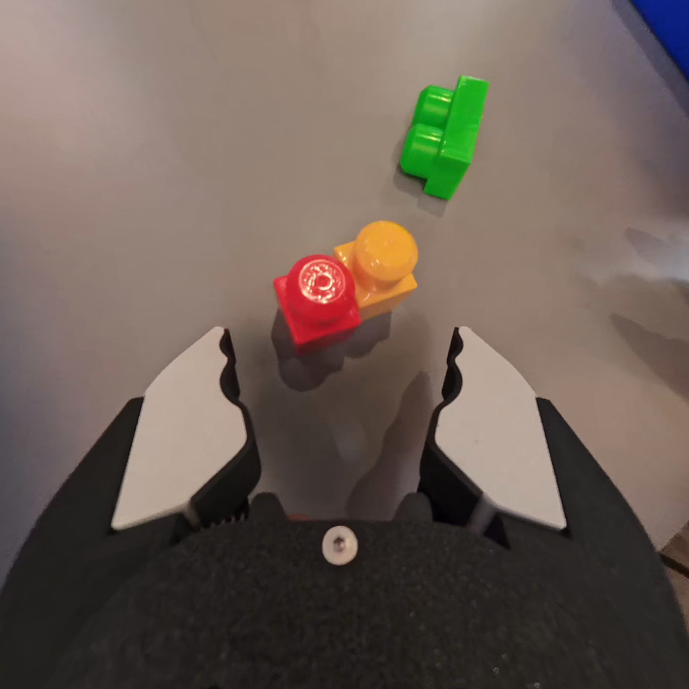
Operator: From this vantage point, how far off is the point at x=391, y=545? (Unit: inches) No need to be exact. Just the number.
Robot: 2
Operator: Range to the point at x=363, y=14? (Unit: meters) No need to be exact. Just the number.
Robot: 0.22
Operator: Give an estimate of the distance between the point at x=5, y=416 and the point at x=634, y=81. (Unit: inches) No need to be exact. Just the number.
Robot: 20
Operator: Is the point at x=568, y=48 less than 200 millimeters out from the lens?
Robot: no
